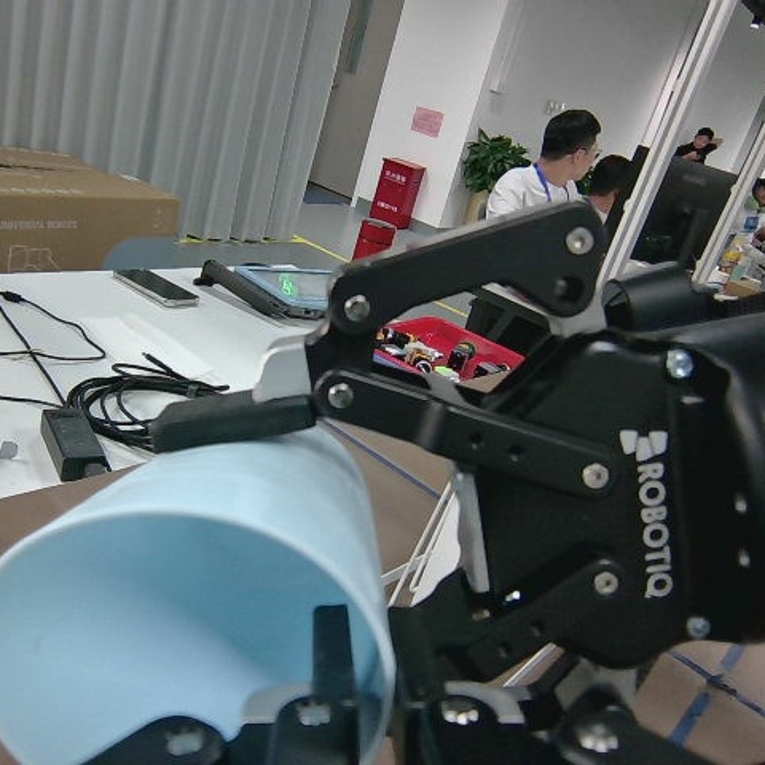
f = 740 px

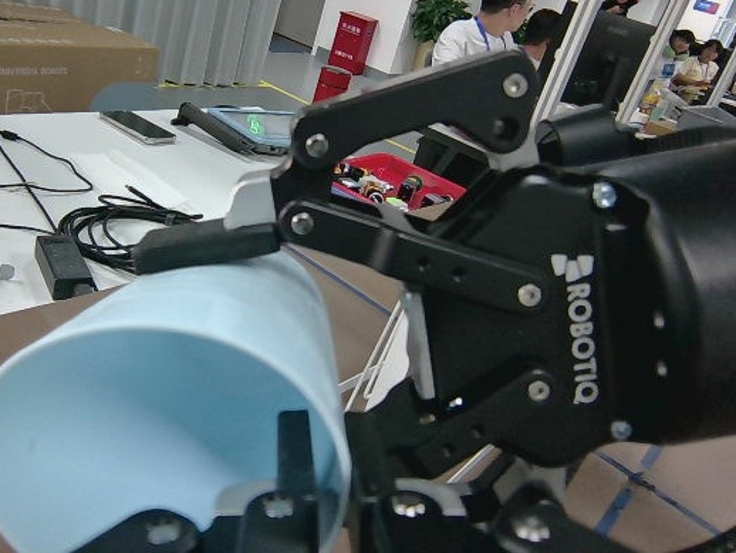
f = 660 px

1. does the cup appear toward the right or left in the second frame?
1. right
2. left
2
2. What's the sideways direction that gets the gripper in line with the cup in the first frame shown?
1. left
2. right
1
